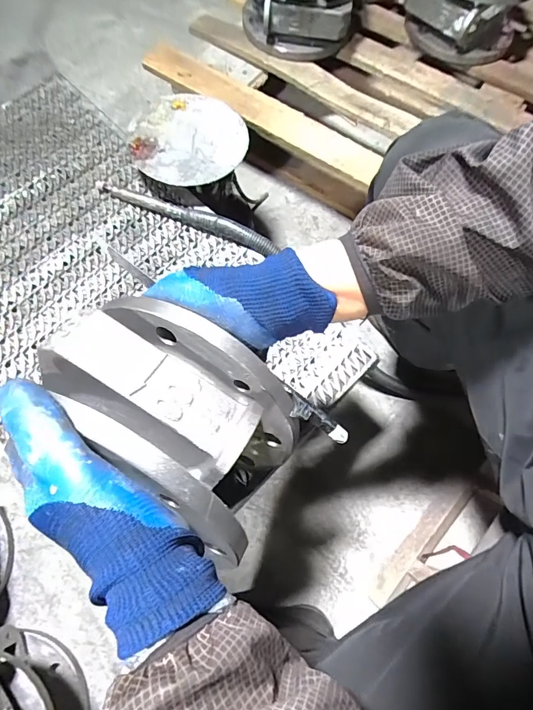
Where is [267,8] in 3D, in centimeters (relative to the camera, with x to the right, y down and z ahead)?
(0.2, -62.1, 72.9)

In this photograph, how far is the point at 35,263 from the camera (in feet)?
1.775

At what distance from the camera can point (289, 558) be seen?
2.020 ft

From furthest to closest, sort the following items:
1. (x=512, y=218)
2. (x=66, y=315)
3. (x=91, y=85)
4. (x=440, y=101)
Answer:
1. (x=91, y=85)
2. (x=440, y=101)
3. (x=66, y=315)
4. (x=512, y=218)

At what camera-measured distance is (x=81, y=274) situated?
0.541 meters

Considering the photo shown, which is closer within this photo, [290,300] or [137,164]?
[290,300]

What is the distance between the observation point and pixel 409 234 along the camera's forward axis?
25.3cm

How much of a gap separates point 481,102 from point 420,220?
2.447 ft

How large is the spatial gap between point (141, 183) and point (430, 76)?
23.71 inches

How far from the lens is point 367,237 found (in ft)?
0.887

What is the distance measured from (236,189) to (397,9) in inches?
22.49

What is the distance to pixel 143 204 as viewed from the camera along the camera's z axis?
22.53 inches

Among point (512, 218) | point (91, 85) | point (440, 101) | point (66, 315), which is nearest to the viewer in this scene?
point (512, 218)

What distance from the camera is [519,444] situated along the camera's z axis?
14.08 inches

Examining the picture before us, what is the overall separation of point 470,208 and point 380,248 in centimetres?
6.0

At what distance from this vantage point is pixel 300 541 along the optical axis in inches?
24.57

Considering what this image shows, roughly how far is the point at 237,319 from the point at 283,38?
0.723 meters

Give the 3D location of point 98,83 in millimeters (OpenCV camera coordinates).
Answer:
(-373, -605, 904)

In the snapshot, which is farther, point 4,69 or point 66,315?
point 4,69

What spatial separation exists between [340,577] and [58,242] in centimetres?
62.9

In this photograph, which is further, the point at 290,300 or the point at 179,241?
the point at 179,241

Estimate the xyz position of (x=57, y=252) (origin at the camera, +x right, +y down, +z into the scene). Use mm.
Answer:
(-282, -139, 548)

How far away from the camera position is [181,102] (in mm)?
590
